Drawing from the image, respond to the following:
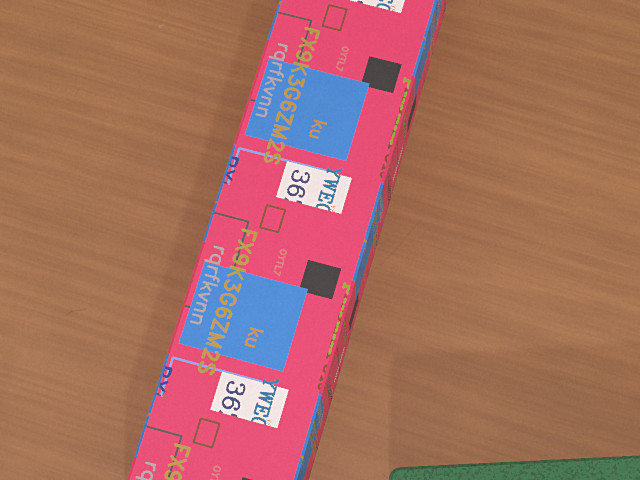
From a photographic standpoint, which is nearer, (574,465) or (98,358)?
(574,465)

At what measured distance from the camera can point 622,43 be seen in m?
0.617

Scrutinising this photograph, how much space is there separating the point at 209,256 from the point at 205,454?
5.6cm

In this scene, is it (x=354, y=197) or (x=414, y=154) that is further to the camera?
(x=414, y=154)

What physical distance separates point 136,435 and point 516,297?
11.9cm

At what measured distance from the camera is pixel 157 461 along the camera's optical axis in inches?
21.50

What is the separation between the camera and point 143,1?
62.7 cm

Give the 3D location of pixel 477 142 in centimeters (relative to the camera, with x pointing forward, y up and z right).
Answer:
(60.9, 3.0, 4.8)

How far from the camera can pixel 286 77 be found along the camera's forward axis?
0.579 metres

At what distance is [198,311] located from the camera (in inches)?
22.00

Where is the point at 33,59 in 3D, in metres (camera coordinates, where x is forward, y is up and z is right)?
(0.622, 0.056, -0.089)

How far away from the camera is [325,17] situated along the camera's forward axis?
1.918 ft

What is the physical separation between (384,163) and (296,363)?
0.208 ft

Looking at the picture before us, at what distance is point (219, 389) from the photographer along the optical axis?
55.2 cm

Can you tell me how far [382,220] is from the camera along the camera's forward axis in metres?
0.596

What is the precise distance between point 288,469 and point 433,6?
143 millimetres

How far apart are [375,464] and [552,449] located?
5.1cm

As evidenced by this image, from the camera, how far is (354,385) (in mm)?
587

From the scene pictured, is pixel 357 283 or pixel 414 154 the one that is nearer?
pixel 357 283

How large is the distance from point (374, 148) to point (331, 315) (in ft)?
0.167

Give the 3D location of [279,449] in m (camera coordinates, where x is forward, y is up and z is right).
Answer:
(0.546, -0.057, -0.011)
